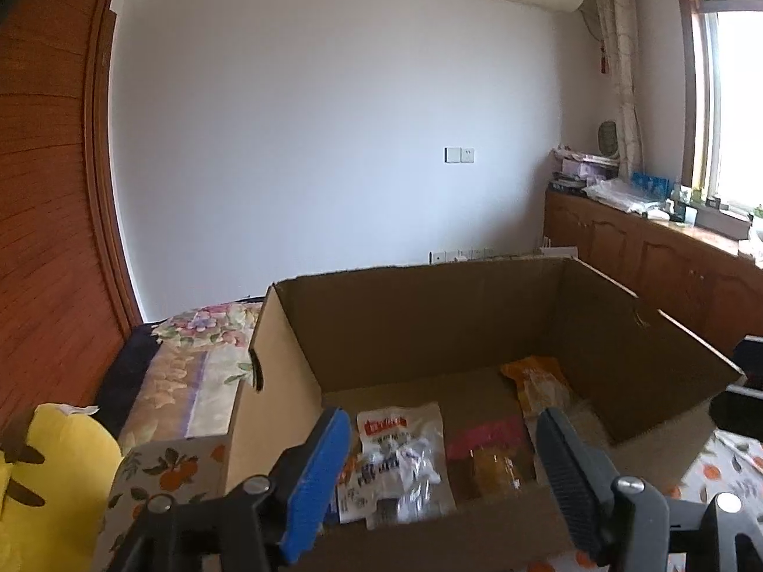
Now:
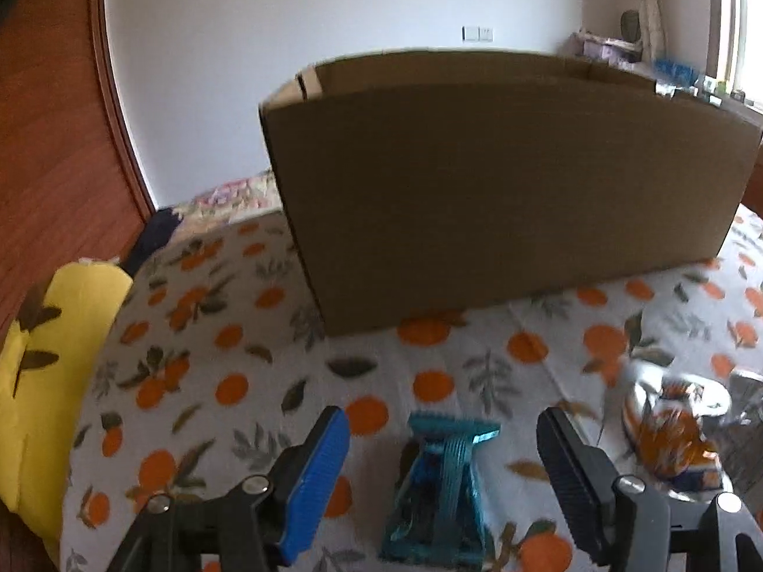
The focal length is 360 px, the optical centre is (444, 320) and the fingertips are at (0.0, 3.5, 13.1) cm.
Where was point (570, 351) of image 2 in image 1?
out of view
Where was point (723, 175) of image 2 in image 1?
[689, 425]
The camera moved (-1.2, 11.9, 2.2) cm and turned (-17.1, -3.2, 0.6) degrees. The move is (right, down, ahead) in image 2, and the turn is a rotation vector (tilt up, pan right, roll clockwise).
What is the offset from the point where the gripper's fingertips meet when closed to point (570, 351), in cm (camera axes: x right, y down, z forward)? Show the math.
In image 1: out of view, so can't triangulate
Estimated depth ≈ 17.5 cm
Right of the camera ≈ 6.4 cm
Down from the camera ≈ 1.6 cm
From the fingertips = (right, down, depth) - fingertips = (6.4, 1.6, 17.5) - (0.0, 3.5, 13.1) = (6.4, -1.9, 4.4) cm
If I closed now, would that point be between the fingertips? no
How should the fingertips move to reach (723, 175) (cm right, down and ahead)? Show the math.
In image 1: (689, 425)
Lens distortion: too large to triangulate
Estimated depth ≈ 16.8 cm
Right of the camera ≈ 18.4 cm
Down from the camera ≈ -9.5 cm
From the fingertips = (right, down, depth) - fingertips = (18.4, -9.5, 16.8) - (0.0, 3.5, 13.1) = (18.4, -13.0, 3.7) cm
If I closed now, would that point be between the fingertips? no
